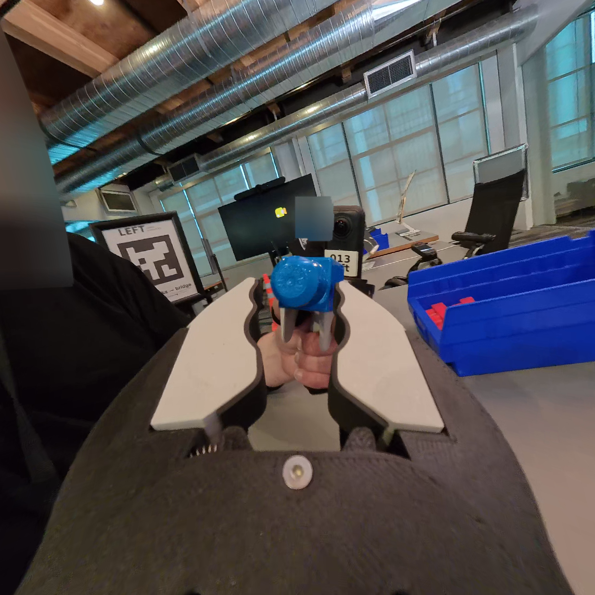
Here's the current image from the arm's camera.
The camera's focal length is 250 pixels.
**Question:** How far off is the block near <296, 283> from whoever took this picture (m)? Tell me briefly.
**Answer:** Looks like 0.12 meters.

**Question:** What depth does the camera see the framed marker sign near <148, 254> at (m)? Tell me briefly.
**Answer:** 0.80 meters.

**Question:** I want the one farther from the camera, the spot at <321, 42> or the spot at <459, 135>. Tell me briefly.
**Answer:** That would be the spot at <459, 135>.

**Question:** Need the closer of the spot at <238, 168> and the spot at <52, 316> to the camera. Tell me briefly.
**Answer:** The spot at <52, 316>, by the look of it.

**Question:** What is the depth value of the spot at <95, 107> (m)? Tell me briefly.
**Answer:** It's roughly 2.64 meters from the lens.

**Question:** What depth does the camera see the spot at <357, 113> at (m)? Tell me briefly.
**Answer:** That's 4.38 meters.

